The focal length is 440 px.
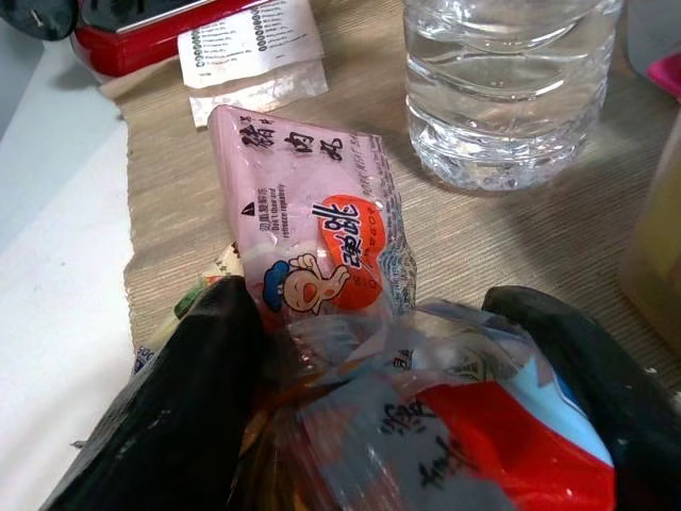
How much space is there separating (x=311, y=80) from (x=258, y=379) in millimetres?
166

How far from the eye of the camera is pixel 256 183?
9.6cm

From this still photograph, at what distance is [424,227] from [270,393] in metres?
0.088

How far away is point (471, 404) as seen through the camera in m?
0.062

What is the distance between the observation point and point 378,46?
0.221 m

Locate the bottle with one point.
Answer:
(510, 84)

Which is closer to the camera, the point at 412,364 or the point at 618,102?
the point at 412,364

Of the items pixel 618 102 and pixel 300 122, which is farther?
pixel 618 102

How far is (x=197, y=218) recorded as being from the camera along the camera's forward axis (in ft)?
0.578

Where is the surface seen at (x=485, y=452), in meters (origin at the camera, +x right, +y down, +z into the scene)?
(0.019, 0.026, 0.058)

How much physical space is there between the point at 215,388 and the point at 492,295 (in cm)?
6.2

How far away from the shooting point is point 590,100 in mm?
135

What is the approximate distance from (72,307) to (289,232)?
12.1cm

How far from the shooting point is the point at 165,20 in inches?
9.23

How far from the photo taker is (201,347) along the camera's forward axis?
70 millimetres

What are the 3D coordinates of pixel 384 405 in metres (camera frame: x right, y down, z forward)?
(0.006, 0.022, 0.063)

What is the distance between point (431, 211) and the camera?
15.0cm

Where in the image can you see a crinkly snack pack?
[426,415]

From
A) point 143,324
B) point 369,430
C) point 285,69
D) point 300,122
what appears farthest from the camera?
point 285,69
